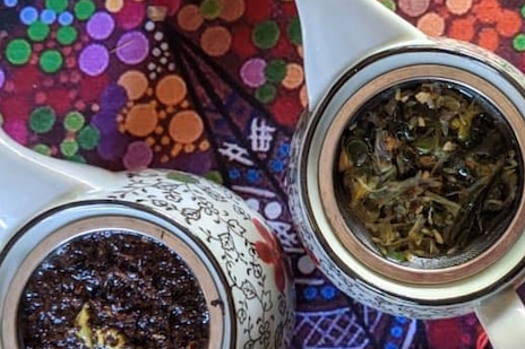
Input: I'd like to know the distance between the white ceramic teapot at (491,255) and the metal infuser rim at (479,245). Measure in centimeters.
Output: 1.1 centimetres
